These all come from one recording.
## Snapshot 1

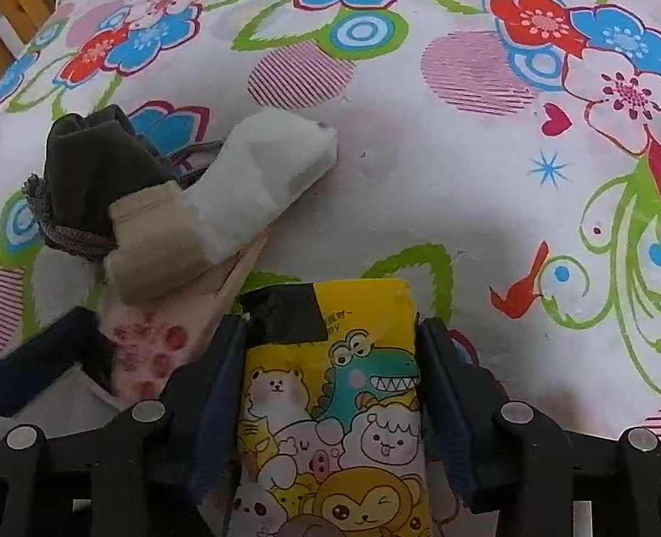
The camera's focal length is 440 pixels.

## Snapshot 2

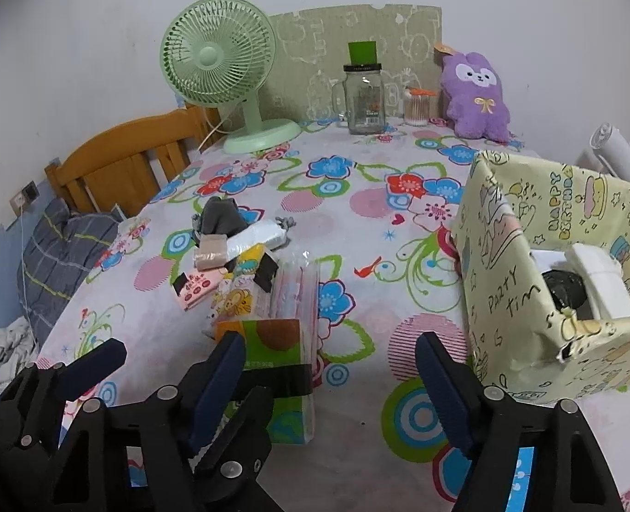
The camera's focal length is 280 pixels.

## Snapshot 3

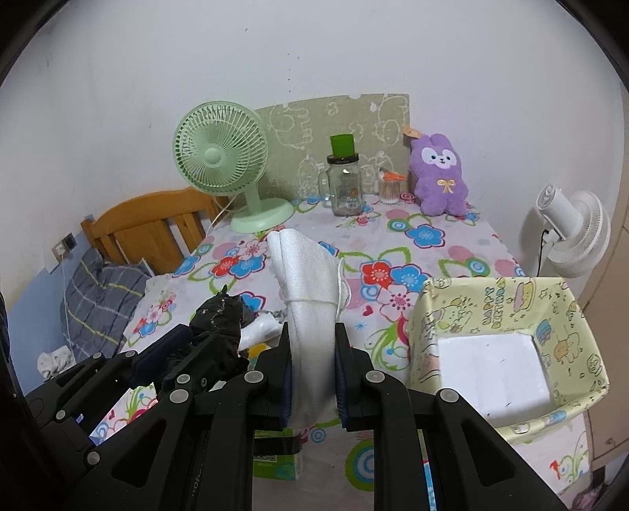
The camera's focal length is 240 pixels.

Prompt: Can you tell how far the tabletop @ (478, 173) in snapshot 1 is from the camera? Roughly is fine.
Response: 15 cm

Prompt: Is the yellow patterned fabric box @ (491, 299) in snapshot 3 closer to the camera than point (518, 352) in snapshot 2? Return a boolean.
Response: false

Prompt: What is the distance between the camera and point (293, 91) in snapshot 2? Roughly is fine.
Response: 59 cm

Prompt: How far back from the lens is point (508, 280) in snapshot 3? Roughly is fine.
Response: 19 cm

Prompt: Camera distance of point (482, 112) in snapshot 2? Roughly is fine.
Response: 41 cm

